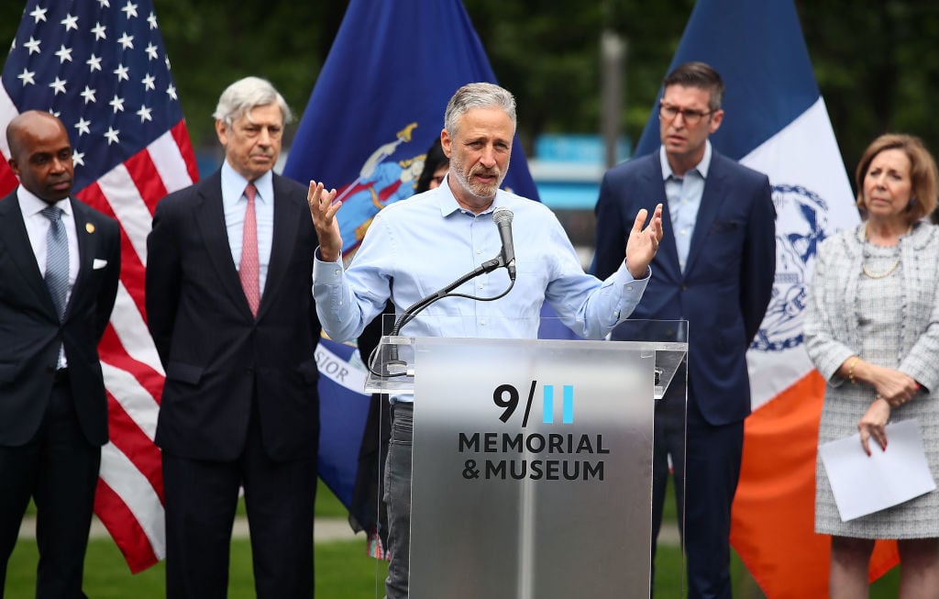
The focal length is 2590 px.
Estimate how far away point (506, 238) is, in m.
6.957
